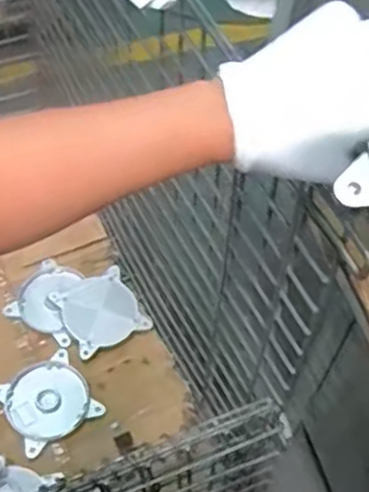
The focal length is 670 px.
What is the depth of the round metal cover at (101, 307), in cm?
124.1
